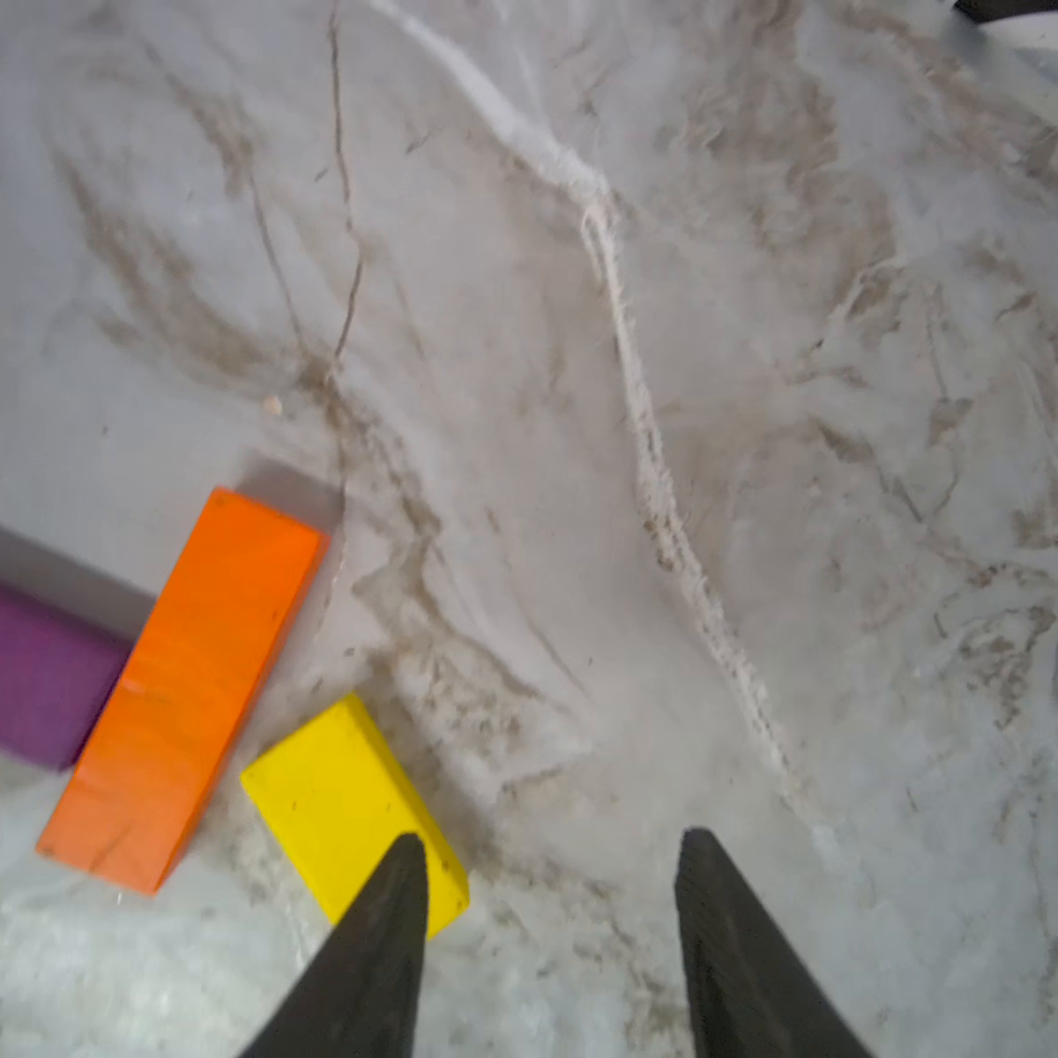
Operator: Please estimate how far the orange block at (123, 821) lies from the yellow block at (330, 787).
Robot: 46 mm.
